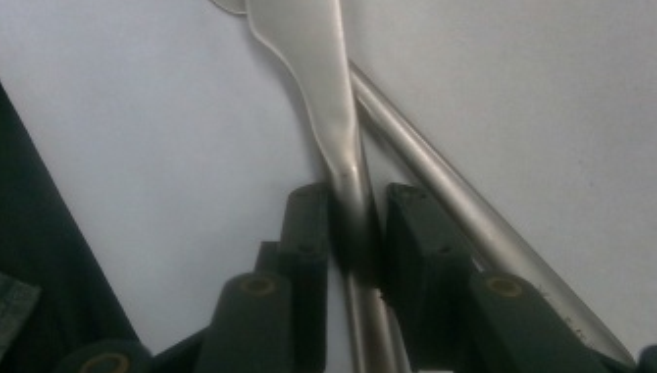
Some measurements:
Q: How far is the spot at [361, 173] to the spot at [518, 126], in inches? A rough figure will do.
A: around 2 in
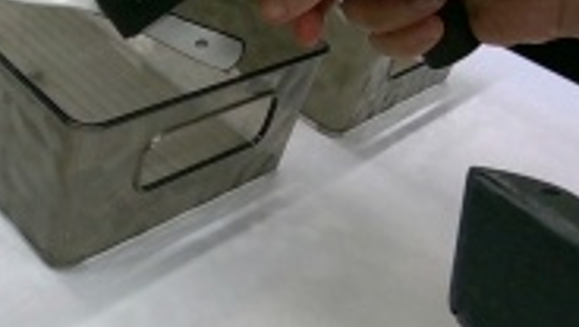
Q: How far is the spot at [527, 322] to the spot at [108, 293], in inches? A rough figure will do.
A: around 8 in
